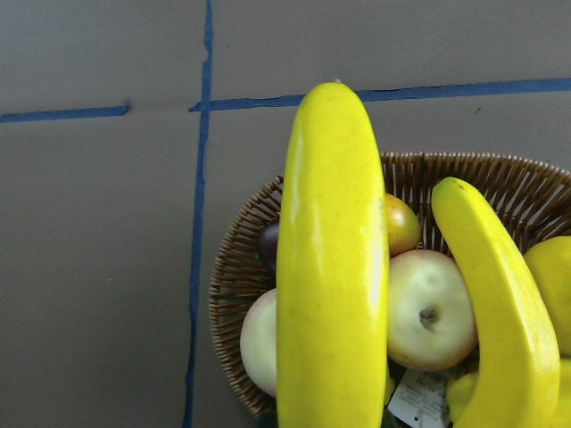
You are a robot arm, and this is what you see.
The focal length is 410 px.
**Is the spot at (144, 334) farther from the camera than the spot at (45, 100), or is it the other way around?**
the spot at (45, 100)

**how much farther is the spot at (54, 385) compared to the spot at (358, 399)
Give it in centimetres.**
30.0 centimeters

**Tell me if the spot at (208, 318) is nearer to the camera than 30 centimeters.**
no

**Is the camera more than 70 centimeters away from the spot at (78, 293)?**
no

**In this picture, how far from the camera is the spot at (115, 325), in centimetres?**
40.6 centimeters

